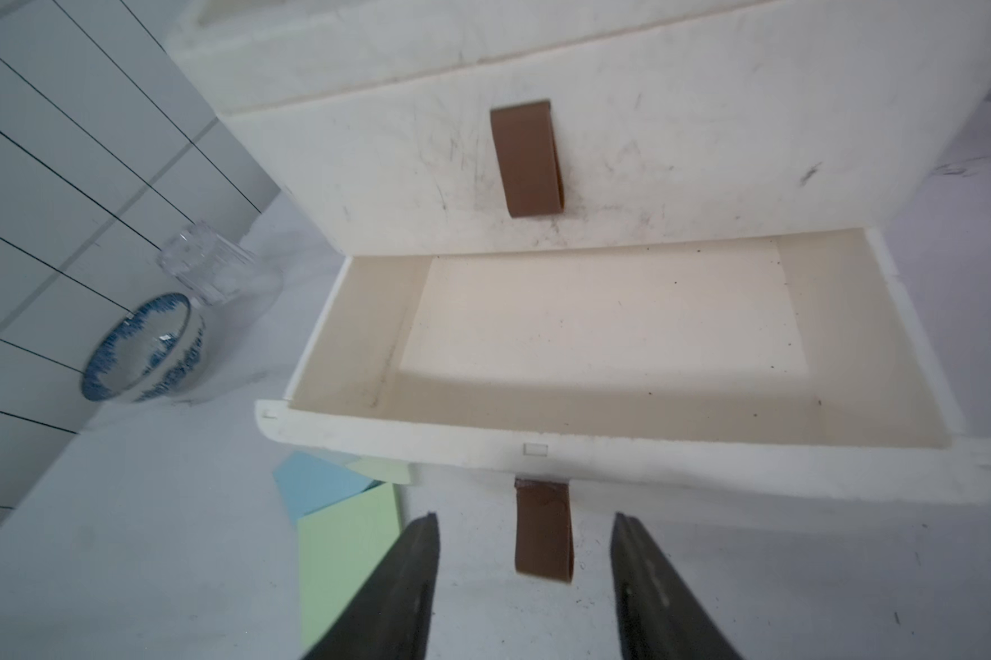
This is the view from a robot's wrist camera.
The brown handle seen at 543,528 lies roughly 0.049 m from the fingertips.
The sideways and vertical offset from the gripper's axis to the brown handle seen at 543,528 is 0.006 m right and 0.038 m down.
